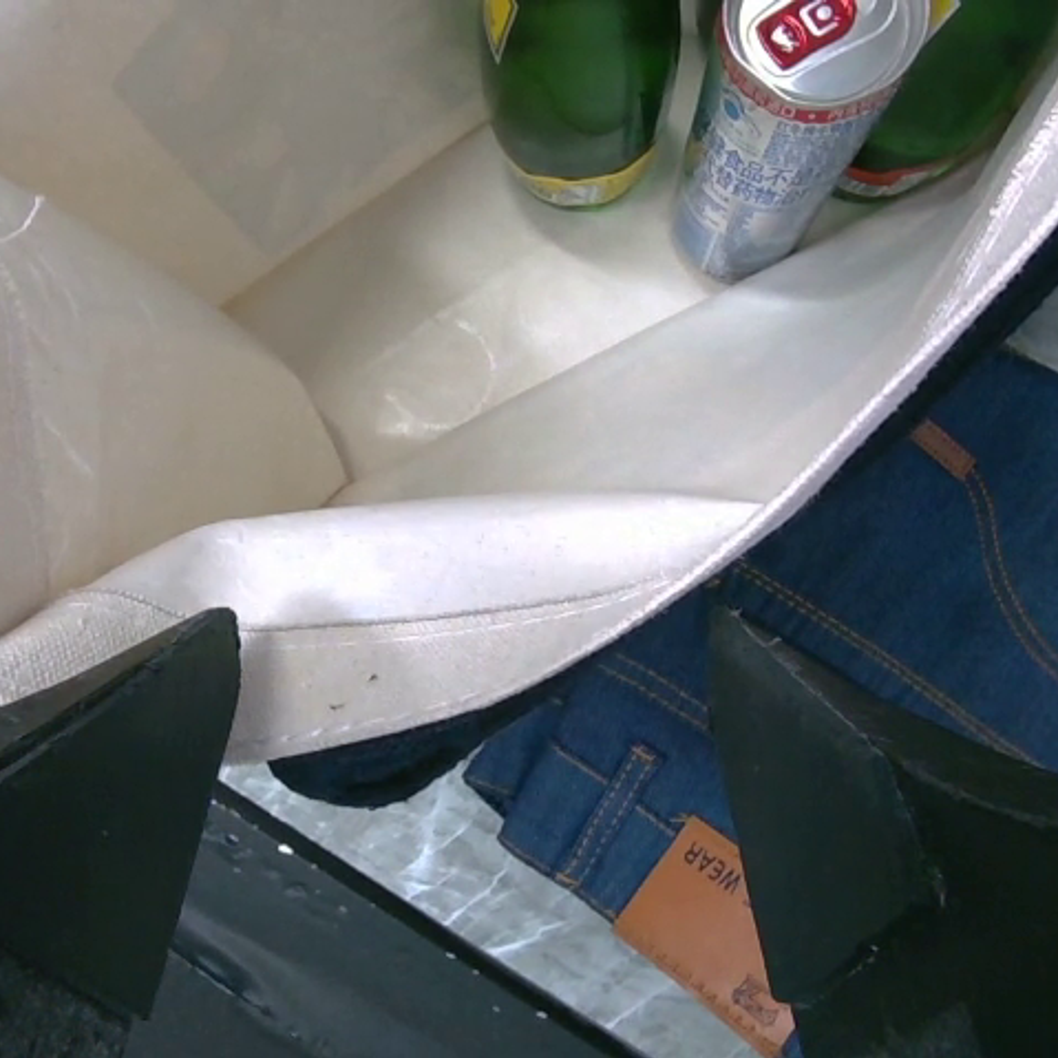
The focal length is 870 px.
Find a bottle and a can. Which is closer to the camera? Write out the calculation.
Bottle: at (577, 71), depth: about 26.6 cm
Can: at (802, 71), depth: about 22.2 cm
Compare the depths: 22.2 < 26.6
Closer to the camera: can
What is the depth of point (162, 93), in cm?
24.3
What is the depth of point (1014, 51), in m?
0.252
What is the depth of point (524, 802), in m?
0.315
